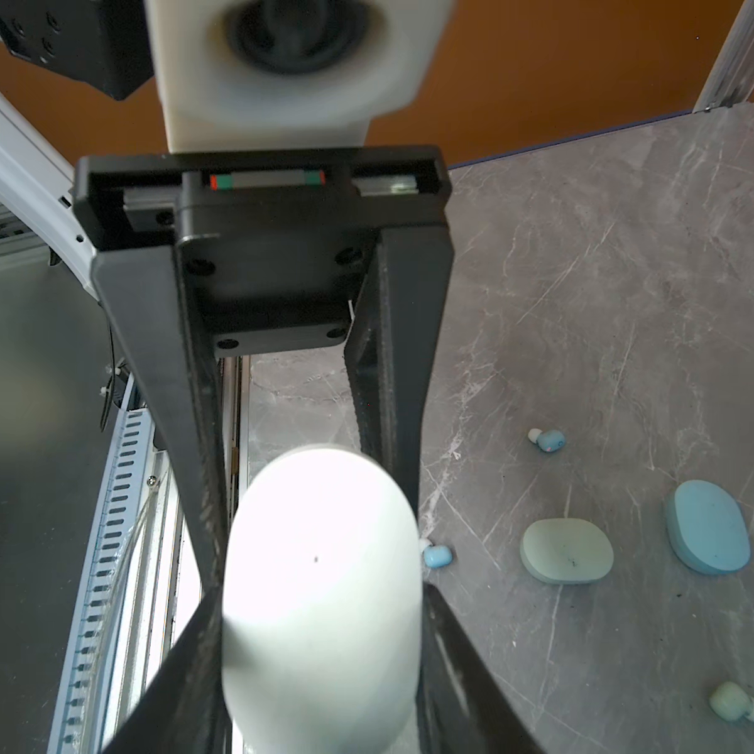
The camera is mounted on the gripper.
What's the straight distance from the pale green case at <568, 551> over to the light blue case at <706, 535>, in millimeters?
93 mm

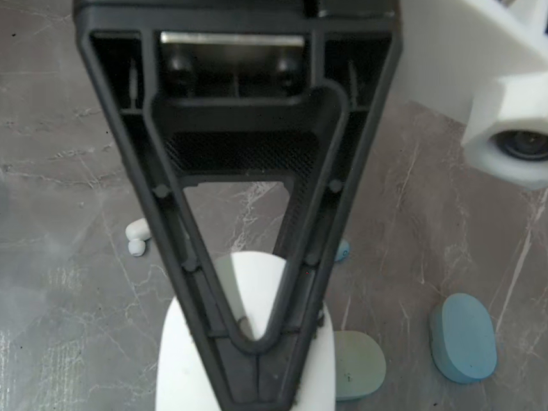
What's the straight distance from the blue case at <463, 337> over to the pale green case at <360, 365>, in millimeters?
84 mm

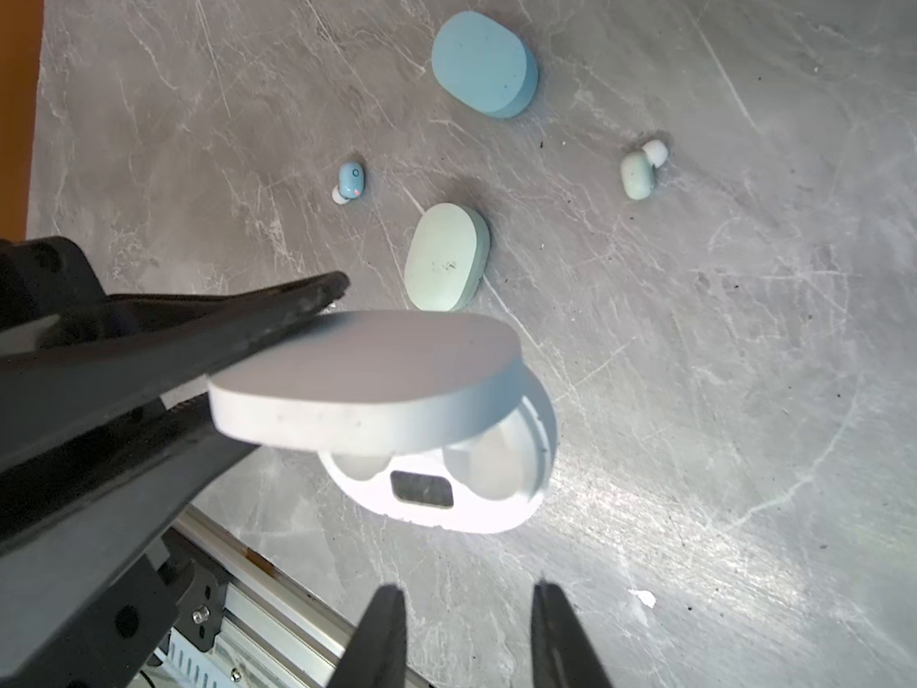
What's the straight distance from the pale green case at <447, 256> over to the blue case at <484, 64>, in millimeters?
96 mm

